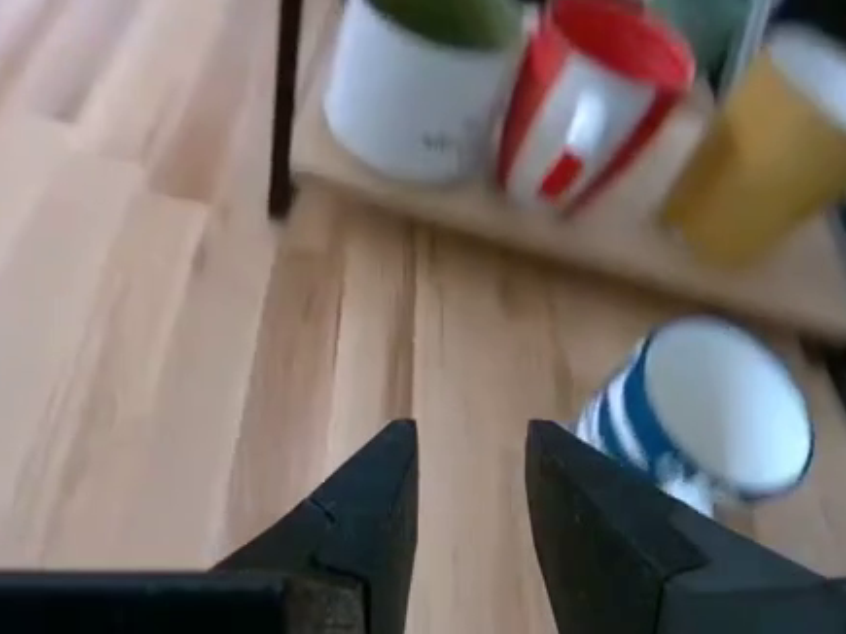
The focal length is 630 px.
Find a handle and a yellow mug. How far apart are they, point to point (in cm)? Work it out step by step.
Handle: at (588, 121), depth ≈ 30.9 cm
Yellow mug: at (813, 121), depth ≈ 32.1 cm
Gap across the image ≈ 12.0 cm
Depth gap = 32.1 - 30.9 = 1.2 cm
Straight-line distance = √(gap across the image² + depth gap²) = √(12.0² + 1.2²) = 12.1 cm
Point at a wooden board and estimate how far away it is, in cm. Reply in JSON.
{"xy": [796, 292], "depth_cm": 43.1}
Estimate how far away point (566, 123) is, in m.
0.32
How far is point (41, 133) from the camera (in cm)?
38.0
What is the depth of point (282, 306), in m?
0.36
